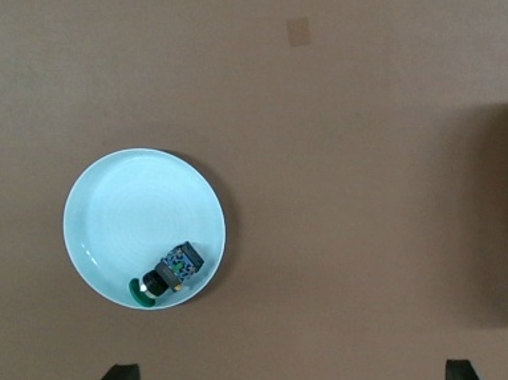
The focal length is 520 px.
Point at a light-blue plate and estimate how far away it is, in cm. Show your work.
Pixel: (141, 203)
Edge pixels: (64, 229), (224, 229)
Size in the image = 224 − 64 = 160 px
Physical size ≈ 18.4 cm
Distance from the camera = focal length × physical size ÷ size in the image = 520 × 18.4 ÷ 160 = 59.8 cm
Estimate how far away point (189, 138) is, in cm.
57.5
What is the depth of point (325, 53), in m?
0.556
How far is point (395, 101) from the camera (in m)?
0.559
